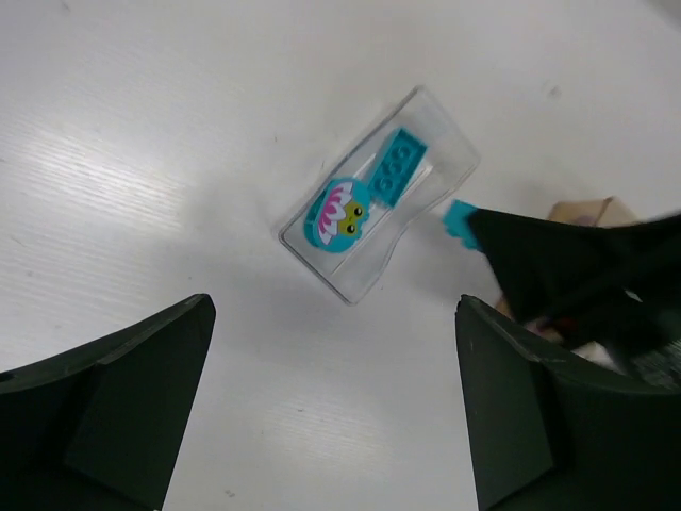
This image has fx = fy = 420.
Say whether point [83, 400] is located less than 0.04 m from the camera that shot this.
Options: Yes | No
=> No
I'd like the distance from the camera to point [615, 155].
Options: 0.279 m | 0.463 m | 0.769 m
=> 0.463 m
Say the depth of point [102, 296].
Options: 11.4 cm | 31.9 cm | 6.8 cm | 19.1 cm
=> 31.9 cm
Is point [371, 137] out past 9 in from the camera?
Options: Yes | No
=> Yes
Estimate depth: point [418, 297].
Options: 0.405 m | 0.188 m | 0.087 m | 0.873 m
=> 0.405 m
